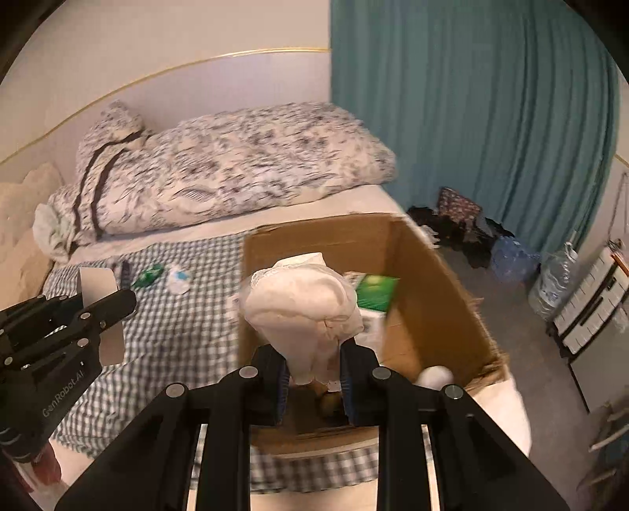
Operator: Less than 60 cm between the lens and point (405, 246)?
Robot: Yes.
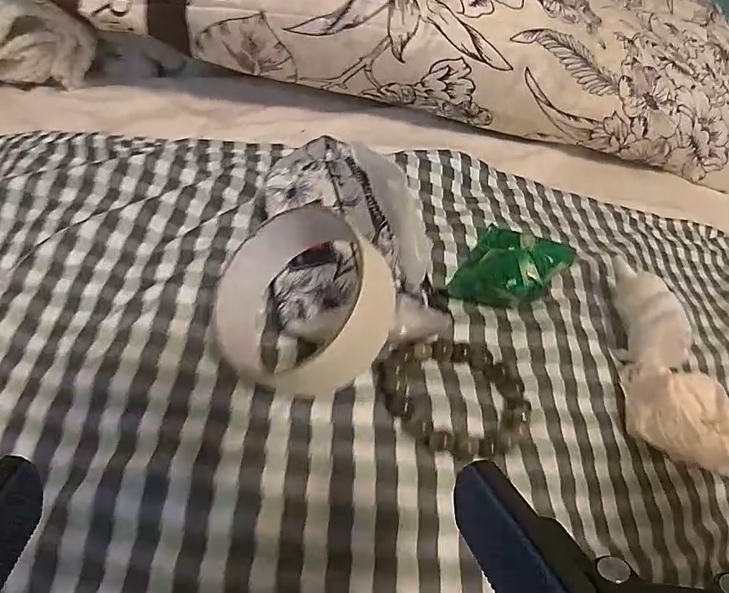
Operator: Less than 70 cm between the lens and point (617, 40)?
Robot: Yes.
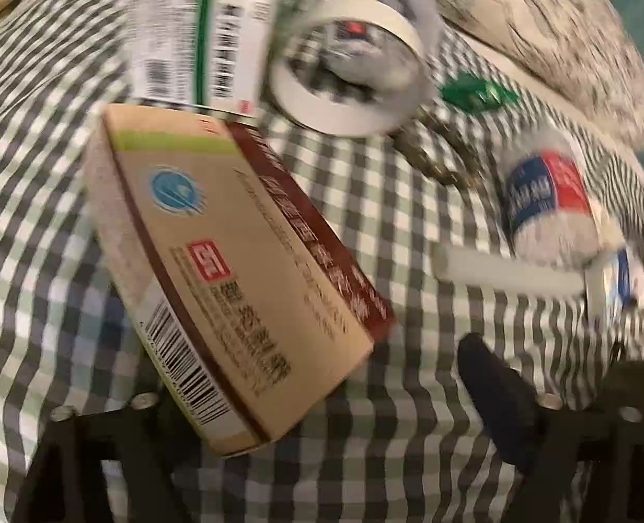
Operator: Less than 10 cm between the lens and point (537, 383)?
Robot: No.
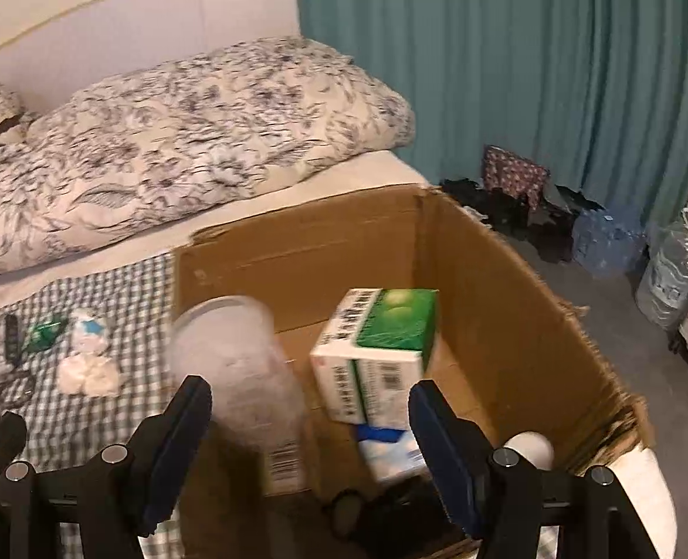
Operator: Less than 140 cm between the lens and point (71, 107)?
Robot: Yes.
